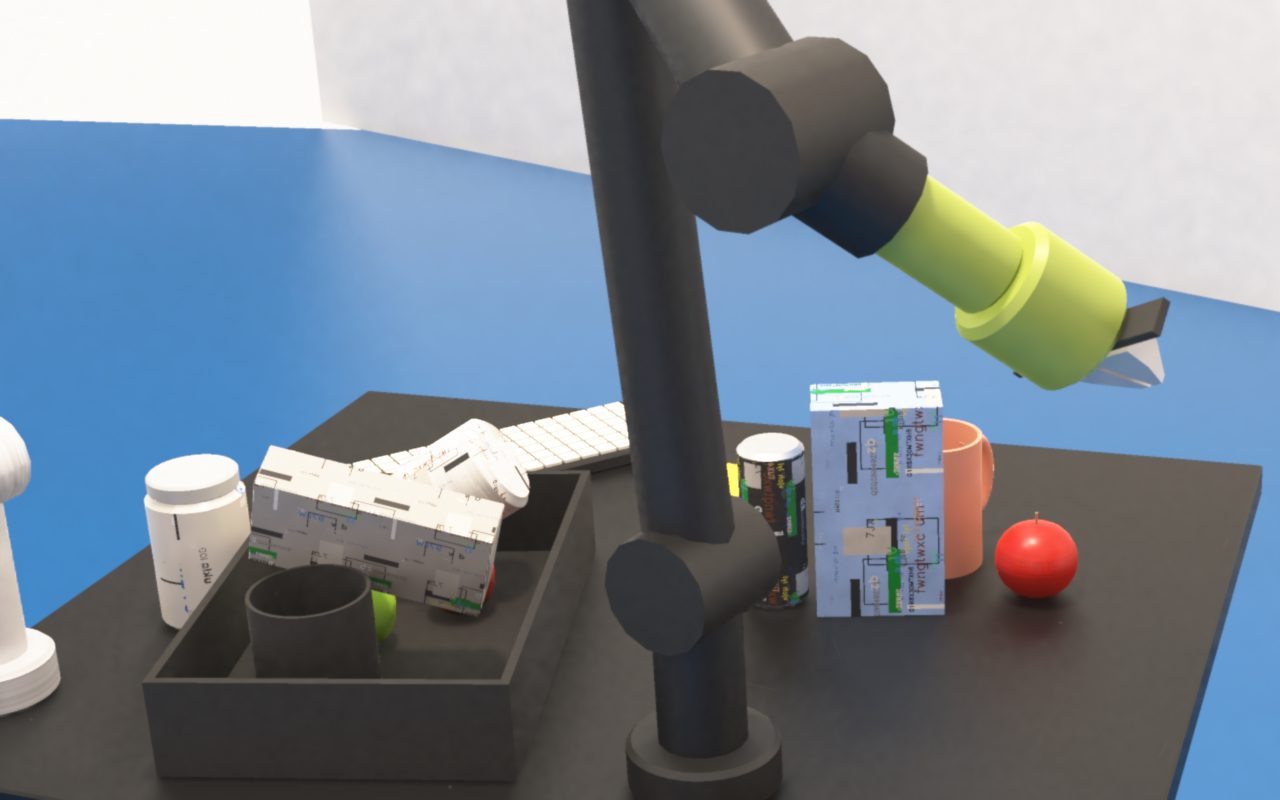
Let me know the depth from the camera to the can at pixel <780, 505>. About 161 cm
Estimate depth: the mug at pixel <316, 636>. About 146 cm
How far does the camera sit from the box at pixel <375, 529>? About 151 cm
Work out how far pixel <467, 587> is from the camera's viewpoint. About 153 cm
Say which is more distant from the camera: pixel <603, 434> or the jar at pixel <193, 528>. Pixel <603, 434>
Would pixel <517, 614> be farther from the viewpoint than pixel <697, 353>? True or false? True
